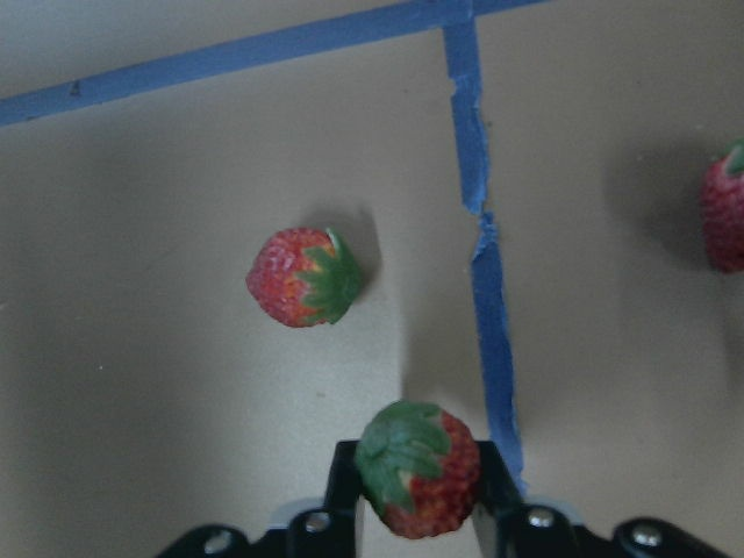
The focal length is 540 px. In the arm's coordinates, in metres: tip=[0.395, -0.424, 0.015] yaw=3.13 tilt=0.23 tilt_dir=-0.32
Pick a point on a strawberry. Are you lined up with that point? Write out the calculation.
Strawberry: pixel (416, 458)
Going straight down, the gripper lands at: (414, 475)
Error right in the picture ≈ 0.006 m
Error up in the picture ≈ 0.017 m
Picture right, in the arm's axes = (cos(yaw), sin(yaw)) = (cos(3.13), sin(3.13)) = (-1.000, 0.012)
Picture up, in the arm's axes = (-sin(yaw), cos(yaw)) = (-0.012, -1.000)
Move = error right × picture right + error up × picture up = 0.006 × (-1.000, 0.012) + 0.017 × (-0.012, -1.000) = (-0.006, -0.017) m
Goal = tip + move = (0.395, -0.424) + (-0.006, -0.017) = (0.389, -0.441) m
Length of the move = √((-0.006)² + (-0.017)²) = 0.018 m
Lined up (within 0.02 m)? 0.018 < 0.02, so yes
